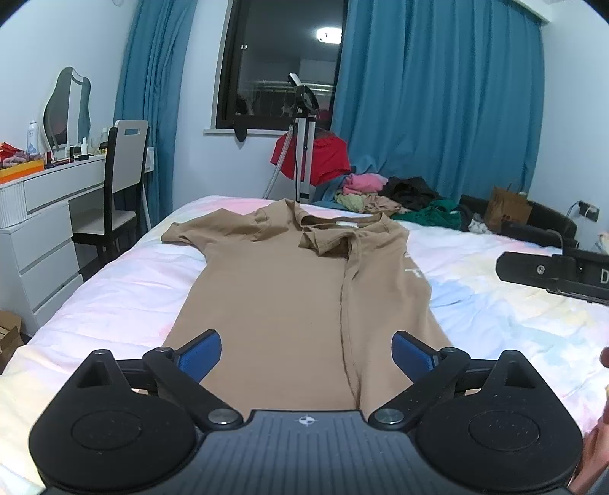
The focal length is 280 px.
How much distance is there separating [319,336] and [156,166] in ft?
6.28

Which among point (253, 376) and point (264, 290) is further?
point (264, 290)

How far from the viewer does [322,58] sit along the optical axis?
1.59 m

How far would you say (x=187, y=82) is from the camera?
1560 millimetres

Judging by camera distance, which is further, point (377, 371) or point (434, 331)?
point (434, 331)

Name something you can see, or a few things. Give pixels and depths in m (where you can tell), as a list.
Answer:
- pastel bedspread (514, 324): 0.391 m
- brown paper bag (508, 211): 1.560 m
- red garment (327, 158): 1.411 m
- tan short-sleeved polo shirt (286, 274): 0.442 m
- white dresser (38, 229)

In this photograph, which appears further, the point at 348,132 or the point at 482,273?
the point at 348,132

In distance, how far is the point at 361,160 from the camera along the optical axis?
5.448 feet

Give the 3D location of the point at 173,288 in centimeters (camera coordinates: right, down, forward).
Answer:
(-18.8, 3.3, 37.1)

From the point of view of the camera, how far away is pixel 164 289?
0.36 m

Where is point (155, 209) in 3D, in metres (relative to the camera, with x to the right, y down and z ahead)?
(-1.085, -0.399, 1.813)

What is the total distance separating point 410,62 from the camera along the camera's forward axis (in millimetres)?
1382

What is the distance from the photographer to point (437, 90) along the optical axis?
4.876 ft

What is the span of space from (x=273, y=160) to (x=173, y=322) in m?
1.36

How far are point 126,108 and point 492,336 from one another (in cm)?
229.1

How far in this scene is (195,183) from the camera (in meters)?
1.85

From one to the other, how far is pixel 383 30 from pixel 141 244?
1821 millimetres

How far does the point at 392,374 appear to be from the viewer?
27.0 centimetres
